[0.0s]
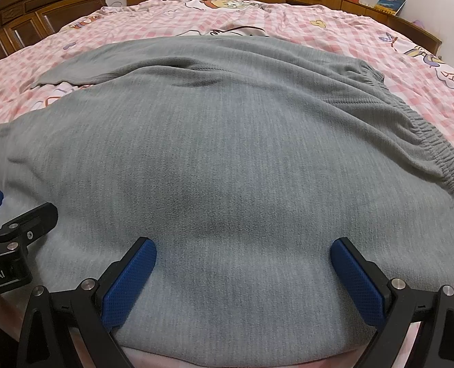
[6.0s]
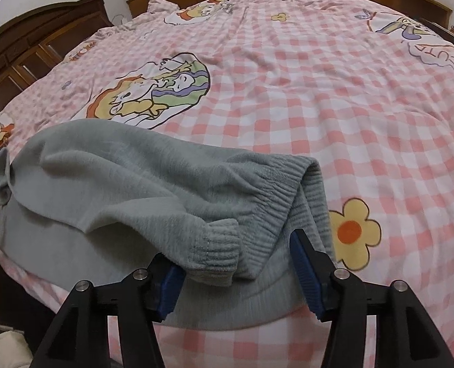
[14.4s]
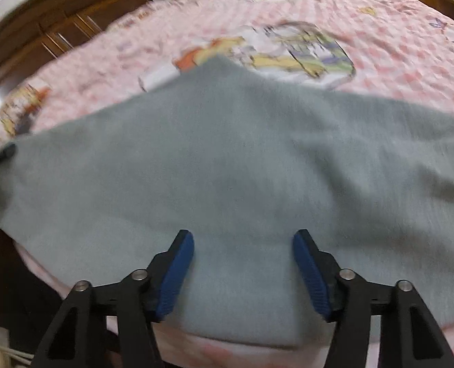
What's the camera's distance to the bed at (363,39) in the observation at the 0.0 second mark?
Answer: Roughly 390mm.
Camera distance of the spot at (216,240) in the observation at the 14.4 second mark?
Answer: Its depth is about 124mm.
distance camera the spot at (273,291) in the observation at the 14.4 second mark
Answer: Around 103mm.
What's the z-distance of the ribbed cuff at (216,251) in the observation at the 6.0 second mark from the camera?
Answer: About 102mm.
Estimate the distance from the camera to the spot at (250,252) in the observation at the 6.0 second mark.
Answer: Around 131mm.
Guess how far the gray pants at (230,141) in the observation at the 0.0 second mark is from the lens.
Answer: Looks like 117mm.
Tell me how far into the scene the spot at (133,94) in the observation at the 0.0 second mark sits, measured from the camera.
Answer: That's 138mm.
